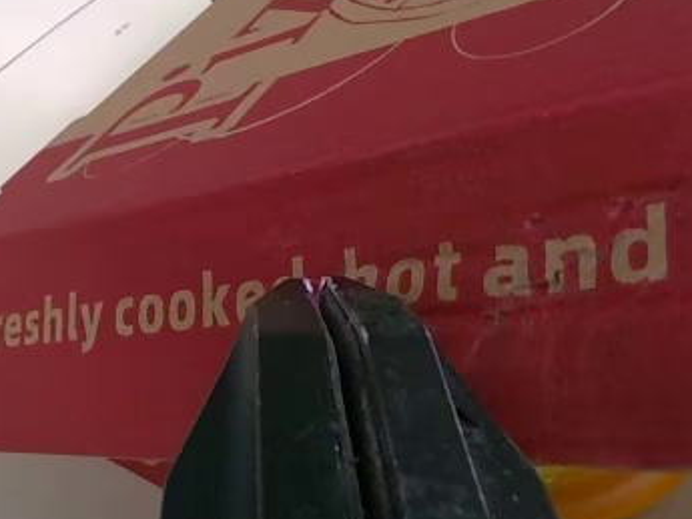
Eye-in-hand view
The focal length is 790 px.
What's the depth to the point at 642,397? 0.087 metres
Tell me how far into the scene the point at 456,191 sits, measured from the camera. 0.099 metres
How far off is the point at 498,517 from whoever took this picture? 0.064 metres
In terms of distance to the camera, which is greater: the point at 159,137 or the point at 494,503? The point at 159,137
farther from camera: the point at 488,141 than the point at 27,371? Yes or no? No
